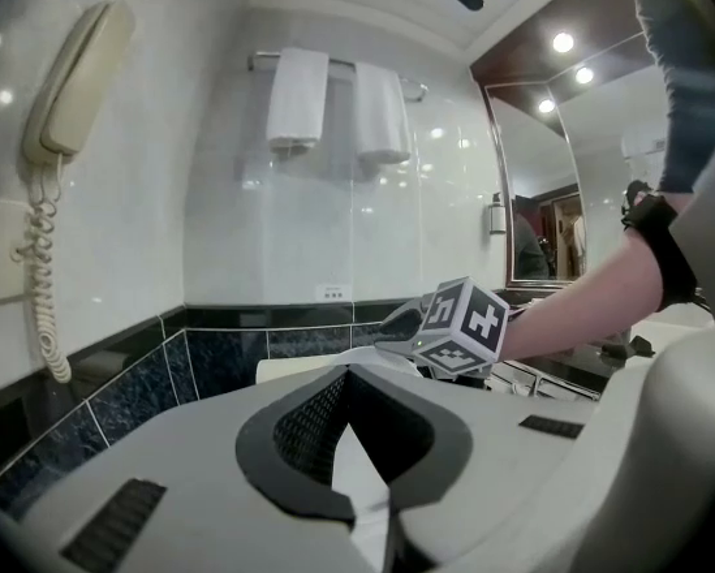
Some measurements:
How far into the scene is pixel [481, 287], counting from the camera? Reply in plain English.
About 7 inches from the camera.
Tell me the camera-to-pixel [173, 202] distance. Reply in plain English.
I'd say 13 inches.
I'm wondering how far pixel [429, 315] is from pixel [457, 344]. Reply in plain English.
Just about 2 inches.
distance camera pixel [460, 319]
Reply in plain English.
Around 7 inches.
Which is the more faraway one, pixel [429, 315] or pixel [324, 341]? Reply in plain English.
Pixel [324, 341], I'd say.
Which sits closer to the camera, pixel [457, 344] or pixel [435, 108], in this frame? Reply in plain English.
Pixel [457, 344] is closer.
